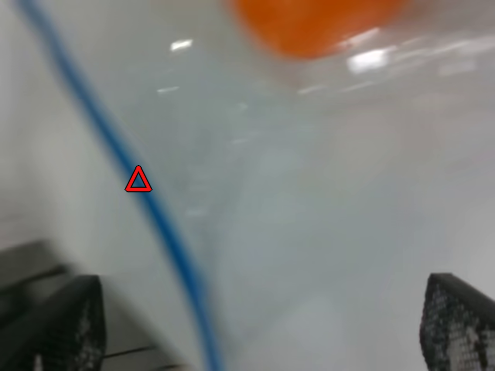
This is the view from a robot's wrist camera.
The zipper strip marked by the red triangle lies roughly 31.1cm from the fingertips.
